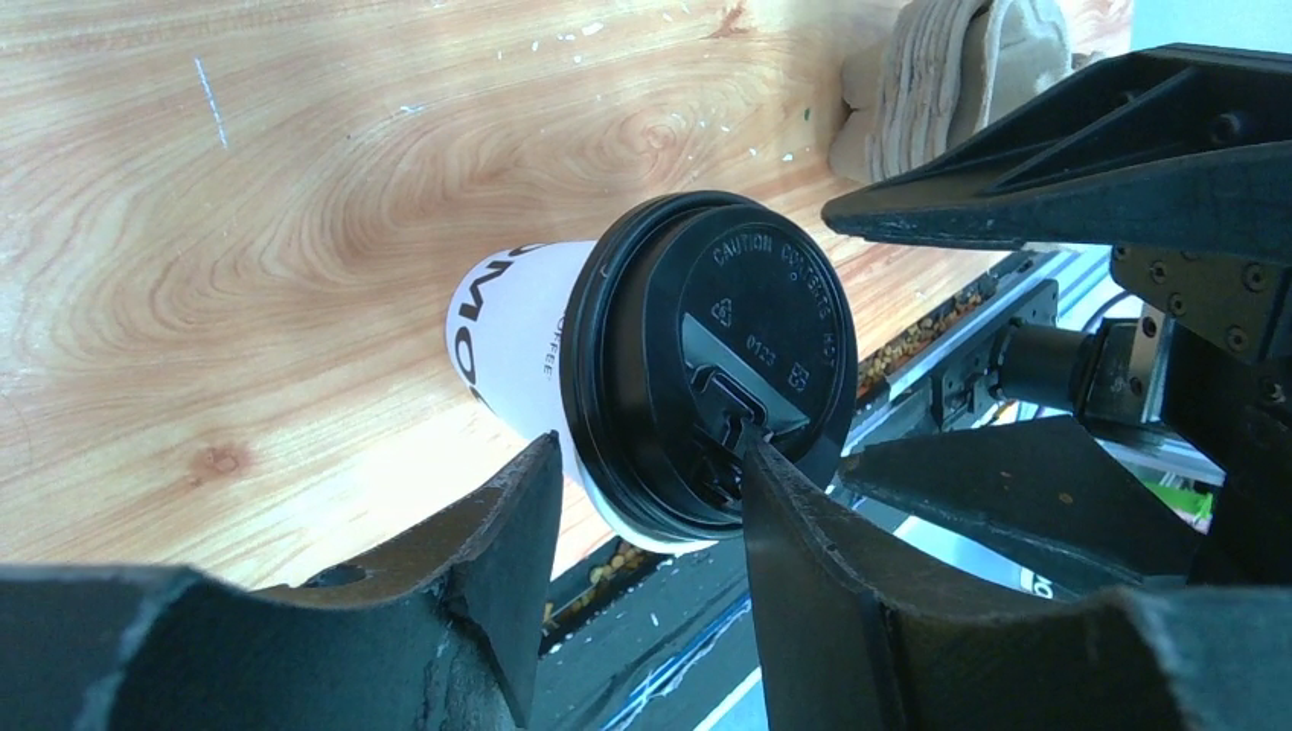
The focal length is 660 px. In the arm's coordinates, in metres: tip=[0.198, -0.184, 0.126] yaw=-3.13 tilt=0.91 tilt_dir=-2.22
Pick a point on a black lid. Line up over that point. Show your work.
Black lid: pixel (706, 338)
Where the gripper would land: (651, 448)
Gap right in the picture ≈ 0.014 m
Gap up in the picture ≈ 0.024 m
Picture right, in the arm's axes = (cos(yaw), sin(yaw)) = (cos(-3.13), sin(-3.13)) = (-1.000, -0.012)
Picture up, in the arm's axes = (-sin(yaw), cos(yaw)) = (0.012, -1.000)
Move = gap right × picture right + gap up × picture up = 0.014 × (-1.000, -0.012) + 0.024 × (0.012, -1.000) = (-0.014, -0.024) m
Goal = tip + move = (0.198, -0.184) + (-0.014, -0.024) = (0.184, -0.208) m
Distance to move = √((-0.014)² + (-0.024)²) = 0.028 m
Lined up already (within 0.02 m)? 0.028 ≥ 0.02, so no
